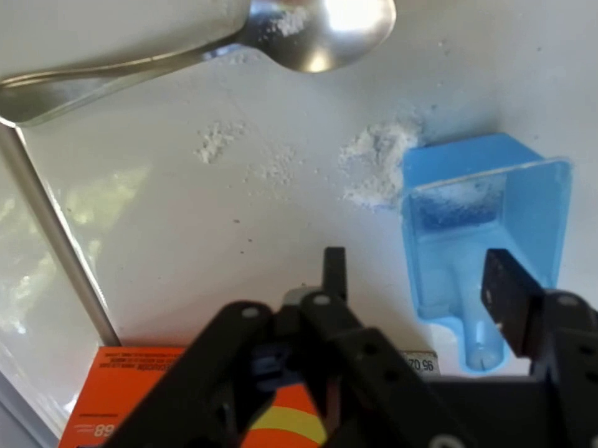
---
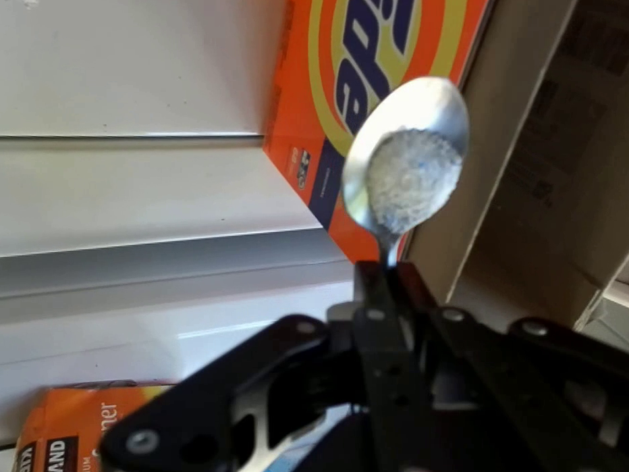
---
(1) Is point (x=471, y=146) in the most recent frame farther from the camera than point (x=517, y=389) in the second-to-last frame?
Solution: Yes.
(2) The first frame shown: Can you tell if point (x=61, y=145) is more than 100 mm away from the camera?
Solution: Yes.
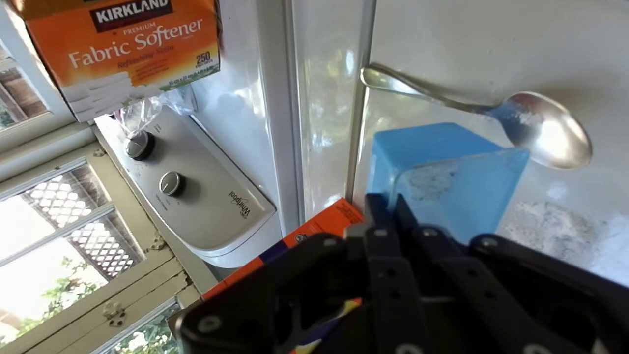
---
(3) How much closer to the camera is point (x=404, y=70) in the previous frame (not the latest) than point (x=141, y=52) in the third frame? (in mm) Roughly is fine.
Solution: 175 mm.
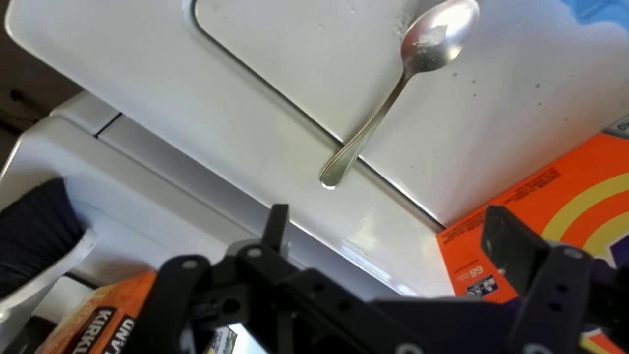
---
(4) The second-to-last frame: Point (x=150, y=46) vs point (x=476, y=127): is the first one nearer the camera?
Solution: No.
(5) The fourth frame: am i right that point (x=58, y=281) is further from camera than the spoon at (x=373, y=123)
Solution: Yes.
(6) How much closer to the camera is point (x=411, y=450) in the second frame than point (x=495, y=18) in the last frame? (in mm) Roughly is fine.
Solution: 148 mm.
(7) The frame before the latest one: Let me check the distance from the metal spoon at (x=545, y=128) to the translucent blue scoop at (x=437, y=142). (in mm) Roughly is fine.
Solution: Approximately 56 mm.
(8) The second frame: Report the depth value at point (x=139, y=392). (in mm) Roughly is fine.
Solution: Approximately 451 mm.
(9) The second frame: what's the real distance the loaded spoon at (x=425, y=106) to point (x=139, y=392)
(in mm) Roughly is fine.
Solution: Approximately 405 mm.
